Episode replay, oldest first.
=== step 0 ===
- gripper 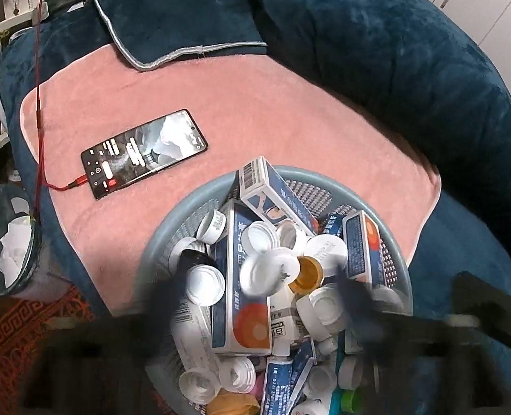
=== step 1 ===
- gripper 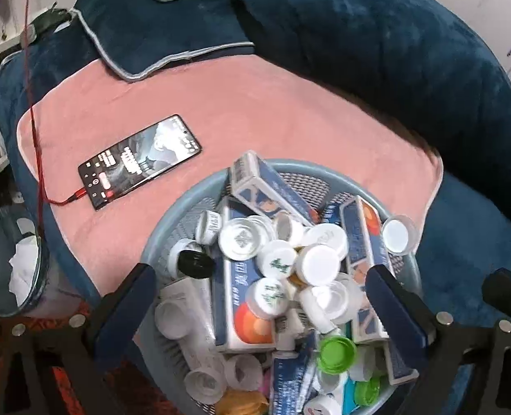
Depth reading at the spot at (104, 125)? 11.3 inches
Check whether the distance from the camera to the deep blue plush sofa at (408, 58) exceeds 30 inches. no
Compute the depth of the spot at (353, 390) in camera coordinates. 6.0 inches
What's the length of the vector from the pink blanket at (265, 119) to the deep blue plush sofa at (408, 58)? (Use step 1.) 11.9 inches
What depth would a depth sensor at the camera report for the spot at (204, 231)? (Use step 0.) 8.1 inches
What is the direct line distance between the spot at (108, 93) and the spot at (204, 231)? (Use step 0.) 10.2 inches
